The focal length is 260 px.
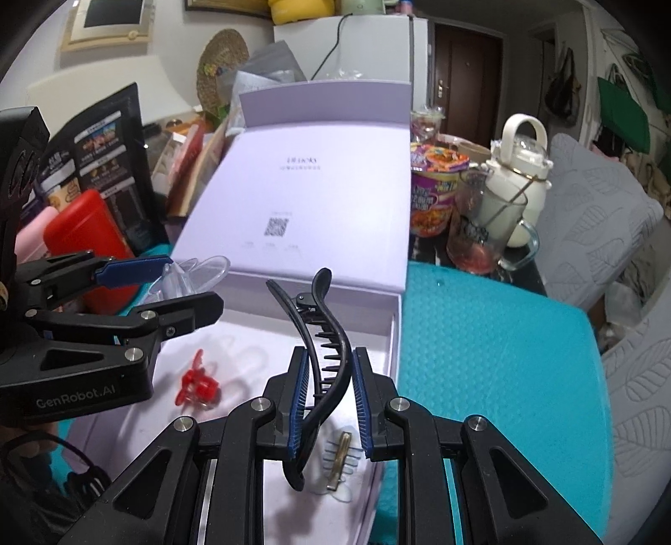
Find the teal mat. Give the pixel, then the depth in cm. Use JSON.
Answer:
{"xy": [495, 356], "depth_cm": 19.1}

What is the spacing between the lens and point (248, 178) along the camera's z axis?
0.817 feet

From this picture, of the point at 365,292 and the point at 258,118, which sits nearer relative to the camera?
the point at 365,292

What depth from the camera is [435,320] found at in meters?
0.224

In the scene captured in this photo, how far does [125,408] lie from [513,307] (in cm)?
39.7

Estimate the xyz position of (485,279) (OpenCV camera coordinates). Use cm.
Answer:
(17.2, -0.7, 25.0)

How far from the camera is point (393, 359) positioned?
0.516 ft

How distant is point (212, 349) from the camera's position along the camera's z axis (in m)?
0.216

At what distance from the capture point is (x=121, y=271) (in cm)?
12.7

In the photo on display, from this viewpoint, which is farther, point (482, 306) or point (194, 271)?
point (482, 306)

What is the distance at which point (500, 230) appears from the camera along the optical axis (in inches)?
8.97

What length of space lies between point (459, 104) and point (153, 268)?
3.810 m

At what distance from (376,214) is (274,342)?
14.1cm

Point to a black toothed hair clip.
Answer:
(319, 356)

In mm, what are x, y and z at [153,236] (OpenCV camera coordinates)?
(-267, -75, 318)

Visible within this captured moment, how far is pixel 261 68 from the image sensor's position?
33.3 centimetres

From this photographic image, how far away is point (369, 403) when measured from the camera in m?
0.080

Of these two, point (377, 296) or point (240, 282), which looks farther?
point (240, 282)

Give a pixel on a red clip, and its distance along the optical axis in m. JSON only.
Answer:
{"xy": [197, 386], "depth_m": 0.170}

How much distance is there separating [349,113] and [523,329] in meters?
0.312
